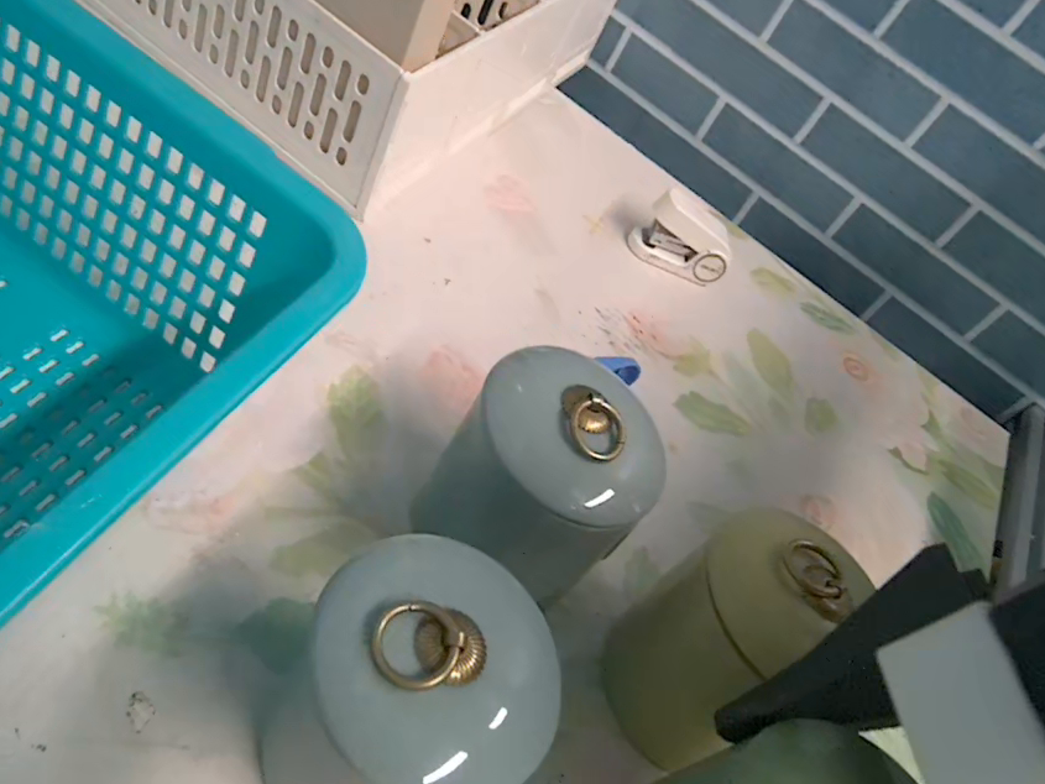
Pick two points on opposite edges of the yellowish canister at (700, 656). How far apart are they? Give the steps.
Physical size ≈ 11.2 cm
Opposite edges: (624, 732), (824, 533)
Apparent size = √((824 - 624)² + (732 - 533)²) = 282 px
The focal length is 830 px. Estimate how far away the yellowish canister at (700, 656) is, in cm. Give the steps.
Distance from the camera = focal length × physical size / apparent size = 830 × 11.2 / 282 = 33.0 cm
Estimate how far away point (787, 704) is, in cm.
24.3
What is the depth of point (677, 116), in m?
0.677
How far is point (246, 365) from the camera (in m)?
0.262
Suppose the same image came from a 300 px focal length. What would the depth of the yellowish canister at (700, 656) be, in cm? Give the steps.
Distance from the camera = focal length × physical size / apparent size = 300 × 11.2 / 282 = 11.9 cm
